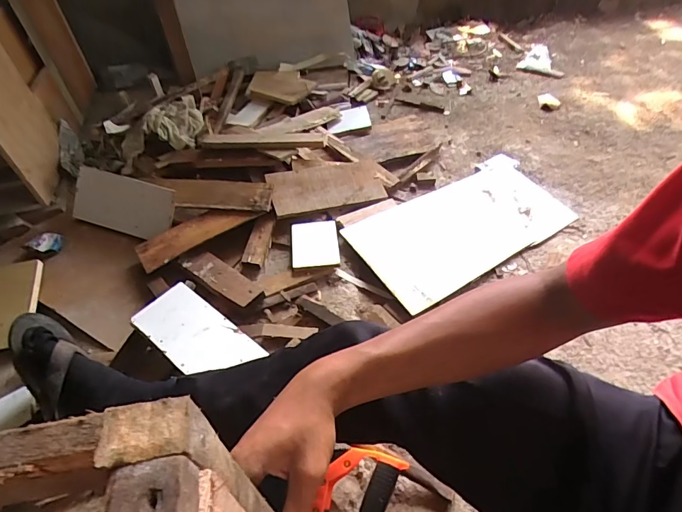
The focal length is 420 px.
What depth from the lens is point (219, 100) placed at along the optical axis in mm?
1349

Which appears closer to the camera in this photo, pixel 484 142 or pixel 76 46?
pixel 484 142

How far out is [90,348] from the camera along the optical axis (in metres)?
0.82

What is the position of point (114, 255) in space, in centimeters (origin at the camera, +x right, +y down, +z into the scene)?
(-52.2, -0.1, 96.0)

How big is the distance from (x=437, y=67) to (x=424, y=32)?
31.5 cm

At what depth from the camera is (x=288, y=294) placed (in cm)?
86.3

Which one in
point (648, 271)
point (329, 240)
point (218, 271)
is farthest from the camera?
point (329, 240)

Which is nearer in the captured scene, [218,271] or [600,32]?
[218,271]

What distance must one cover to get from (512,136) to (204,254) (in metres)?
0.98

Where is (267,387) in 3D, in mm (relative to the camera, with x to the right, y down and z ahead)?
(-96, 172, 544)

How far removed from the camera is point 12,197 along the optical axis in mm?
1074

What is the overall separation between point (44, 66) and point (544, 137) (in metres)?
1.51

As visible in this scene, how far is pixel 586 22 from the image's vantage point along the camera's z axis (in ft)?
5.95

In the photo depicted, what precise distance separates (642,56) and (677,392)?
168.5cm

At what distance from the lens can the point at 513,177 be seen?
45.10 inches

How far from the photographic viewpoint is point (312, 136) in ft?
3.59

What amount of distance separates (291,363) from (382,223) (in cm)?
52.5

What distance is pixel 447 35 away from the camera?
173.8 cm

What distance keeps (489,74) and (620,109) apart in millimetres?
457

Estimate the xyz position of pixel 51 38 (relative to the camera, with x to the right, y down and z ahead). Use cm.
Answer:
(-87.8, -65.9, 126.3)

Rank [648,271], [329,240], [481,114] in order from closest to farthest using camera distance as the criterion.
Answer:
[648,271], [329,240], [481,114]

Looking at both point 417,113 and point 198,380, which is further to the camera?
point 417,113

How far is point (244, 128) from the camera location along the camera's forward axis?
1240mm
